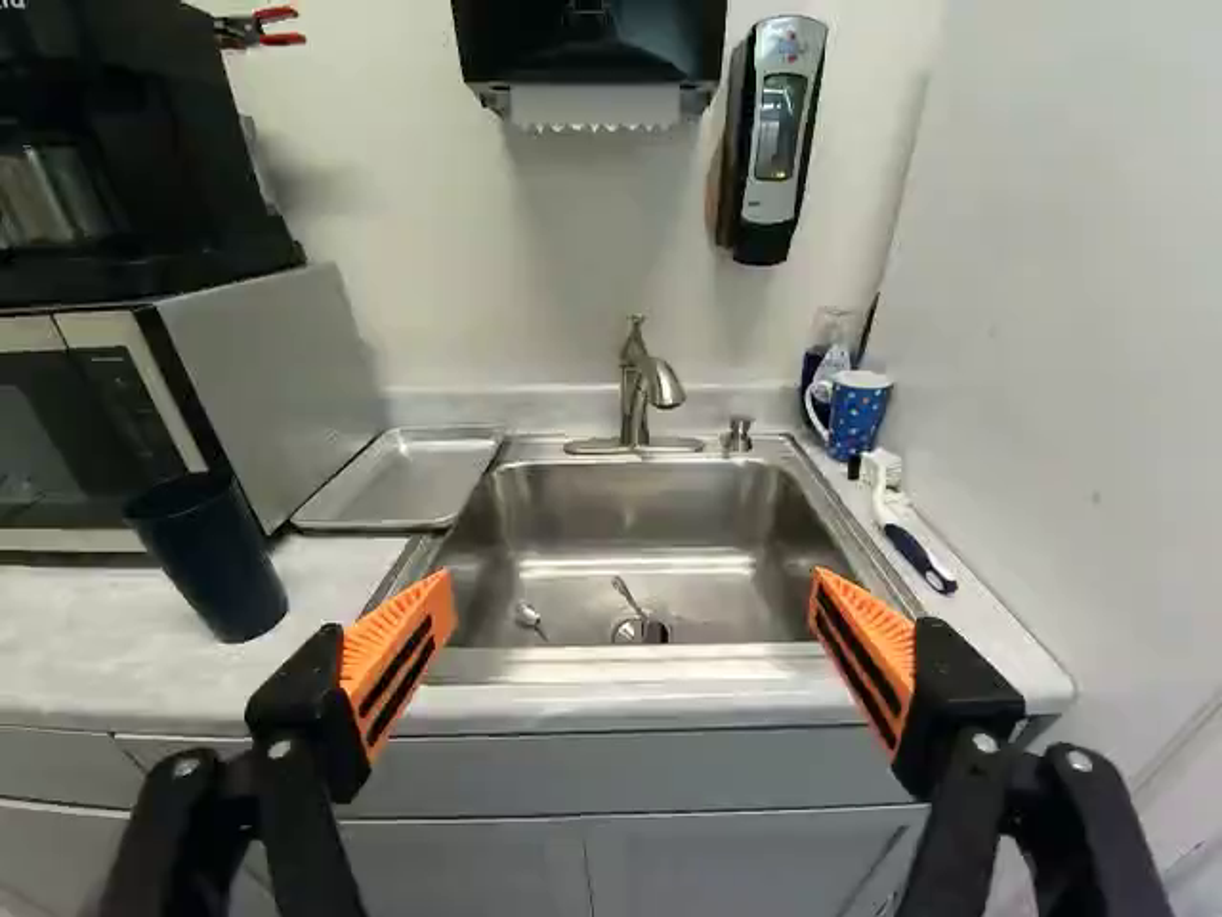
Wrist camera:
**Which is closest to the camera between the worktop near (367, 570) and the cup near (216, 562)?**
the cup

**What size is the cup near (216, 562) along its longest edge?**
about 7.3 inches

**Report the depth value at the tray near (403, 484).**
about 29.8 inches

